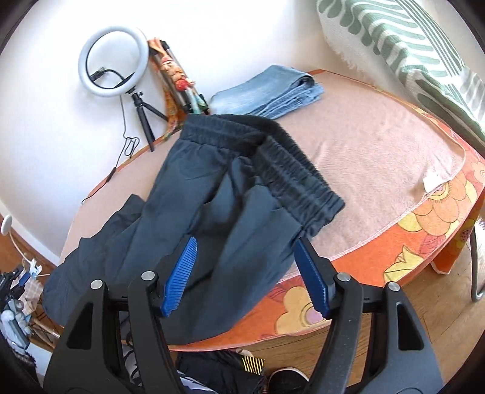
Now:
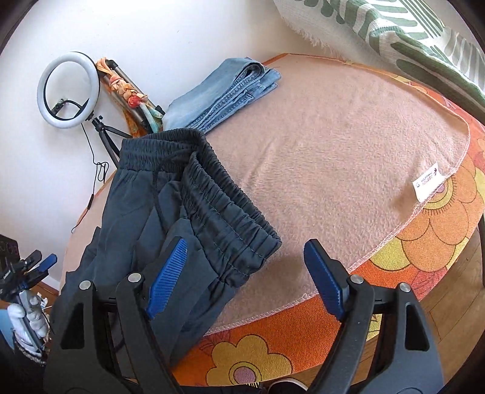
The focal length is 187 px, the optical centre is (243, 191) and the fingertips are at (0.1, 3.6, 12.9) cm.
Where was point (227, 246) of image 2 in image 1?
[309, 204]
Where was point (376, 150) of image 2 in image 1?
[398, 158]
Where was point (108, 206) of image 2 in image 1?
[166, 171]
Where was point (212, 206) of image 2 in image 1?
[293, 176]
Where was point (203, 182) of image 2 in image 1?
[285, 158]
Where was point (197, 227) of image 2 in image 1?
[276, 192]
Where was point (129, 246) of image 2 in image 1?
[191, 208]
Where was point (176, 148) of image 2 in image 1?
[246, 130]
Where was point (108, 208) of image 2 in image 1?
[165, 172]
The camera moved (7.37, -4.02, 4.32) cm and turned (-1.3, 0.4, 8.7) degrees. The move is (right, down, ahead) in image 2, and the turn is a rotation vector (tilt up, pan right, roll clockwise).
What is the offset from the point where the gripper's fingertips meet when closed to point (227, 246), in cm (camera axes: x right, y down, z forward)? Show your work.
Same point in image 1: (309, 204)
Lens distortion: small
Without the rotation = (309, 204) rotated by (1.3, -0.4, -8.7) degrees = (308, 190)
Disparity in x = 308 - 227 = 81 px
Pixels from centre = 308 - 243 = 65 px
Depth = (focal length * move right - pixels from centre * move ahead) / disparity = (187 * 7.37 - 65 * 4.32) / 81 = (1378.19 - 280.8) / 81 = 1097.39 / 81 = 13.5 cm
Right of the camera ≈ -1.2 cm
Down from the camera ≈ 4.2 cm
Offset = (right, down, depth) - fingertips = (-1.2, 4.2, 13.5) - (0.1, 3.6, 12.9) = (-1.3, 0.6, 0.6) cm
If I closed now, would that point be between the fingertips? maybe
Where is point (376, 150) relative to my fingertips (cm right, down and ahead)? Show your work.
Same point in image 1: (398, 158)
Lens distortion: too large to triangulate
Depth by eye ≈ 13.9 cm
Right of the camera ≈ 12.3 cm
Down from the camera ≈ -3.8 cm
Offset = (right, down, depth) - fingertips = (12.3, -3.8, 13.9) - (0.1, 3.6, 12.9) = (12.2, -7.4, 1.0) cm
If I closed now, would that point be between the fingertips? no
